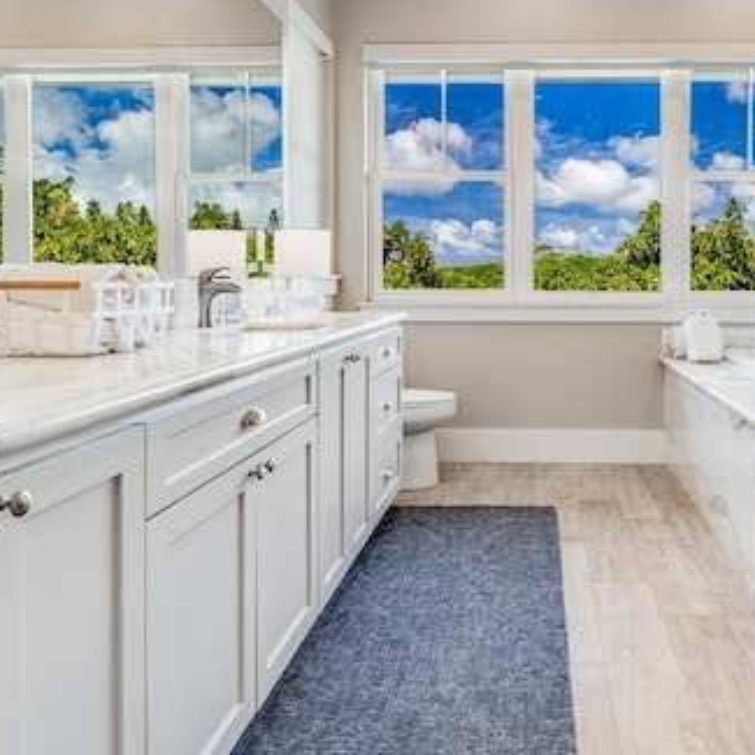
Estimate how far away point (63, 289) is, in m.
1.706
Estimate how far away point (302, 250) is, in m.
3.080
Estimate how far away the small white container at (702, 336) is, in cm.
411.7
